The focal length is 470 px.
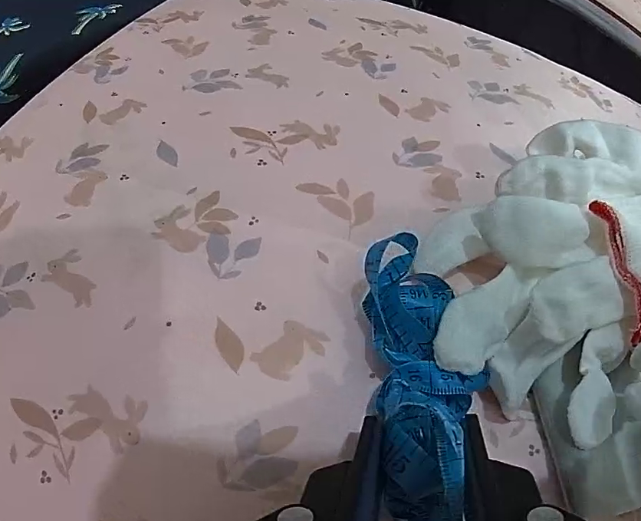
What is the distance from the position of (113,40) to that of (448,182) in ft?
0.80

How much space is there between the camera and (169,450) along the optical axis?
0.13 m

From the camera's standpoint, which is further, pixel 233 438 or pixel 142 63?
pixel 142 63

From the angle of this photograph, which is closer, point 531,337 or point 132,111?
point 531,337

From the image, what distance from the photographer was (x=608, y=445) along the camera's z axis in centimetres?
13.3

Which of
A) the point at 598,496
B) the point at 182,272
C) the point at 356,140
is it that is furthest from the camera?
the point at 356,140

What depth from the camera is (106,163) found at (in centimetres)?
20.5

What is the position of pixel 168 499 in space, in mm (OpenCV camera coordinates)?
(-49, 69, 125)

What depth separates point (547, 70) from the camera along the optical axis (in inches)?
11.69

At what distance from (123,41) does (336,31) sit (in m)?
0.14

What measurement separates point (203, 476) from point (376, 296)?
7.8 centimetres

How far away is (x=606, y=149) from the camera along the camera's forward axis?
0.16 meters

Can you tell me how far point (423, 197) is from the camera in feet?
0.67

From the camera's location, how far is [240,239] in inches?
7.23

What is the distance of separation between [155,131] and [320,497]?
194mm

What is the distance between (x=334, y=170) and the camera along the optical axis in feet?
0.69

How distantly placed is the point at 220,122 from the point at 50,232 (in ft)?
0.32

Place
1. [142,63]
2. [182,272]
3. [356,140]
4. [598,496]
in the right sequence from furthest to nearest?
[142,63] → [356,140] → [182,272] → [598,496]

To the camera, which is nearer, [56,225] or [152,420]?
[152,420]

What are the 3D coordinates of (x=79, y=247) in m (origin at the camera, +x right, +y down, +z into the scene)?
(-0.100, -0.007, 0.176)

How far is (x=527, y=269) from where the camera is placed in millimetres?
145

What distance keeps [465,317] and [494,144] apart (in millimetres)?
132

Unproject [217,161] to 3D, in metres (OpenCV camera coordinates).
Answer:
(-0.048, -0.045, 0.210)
